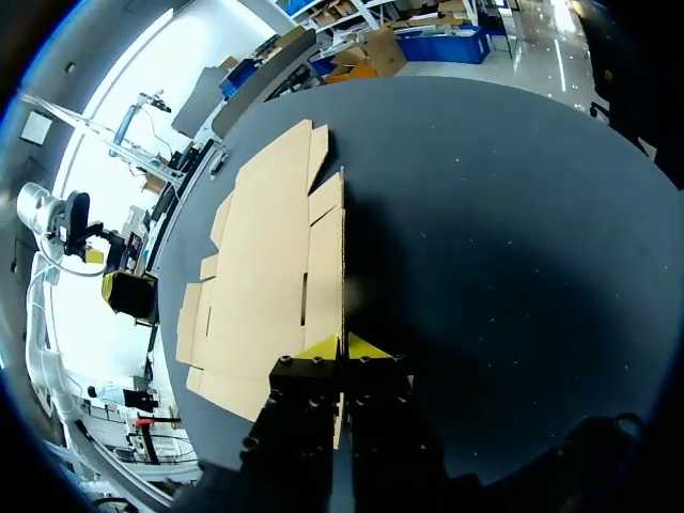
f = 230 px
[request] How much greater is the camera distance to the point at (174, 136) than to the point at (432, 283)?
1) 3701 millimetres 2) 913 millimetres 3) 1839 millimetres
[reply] 3
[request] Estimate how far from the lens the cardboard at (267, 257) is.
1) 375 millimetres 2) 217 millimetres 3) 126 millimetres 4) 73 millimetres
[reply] 2
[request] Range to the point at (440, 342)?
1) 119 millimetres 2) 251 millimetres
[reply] 1
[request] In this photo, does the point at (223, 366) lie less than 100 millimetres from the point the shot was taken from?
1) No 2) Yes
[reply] 1
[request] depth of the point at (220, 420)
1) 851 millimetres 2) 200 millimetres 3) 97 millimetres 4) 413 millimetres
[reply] 2
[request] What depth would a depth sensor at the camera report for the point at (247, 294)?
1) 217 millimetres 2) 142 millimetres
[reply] 1
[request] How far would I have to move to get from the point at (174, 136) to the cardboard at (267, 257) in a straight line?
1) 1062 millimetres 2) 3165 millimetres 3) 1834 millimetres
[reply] 2
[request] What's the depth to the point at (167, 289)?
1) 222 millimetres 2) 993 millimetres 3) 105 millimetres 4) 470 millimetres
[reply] 4
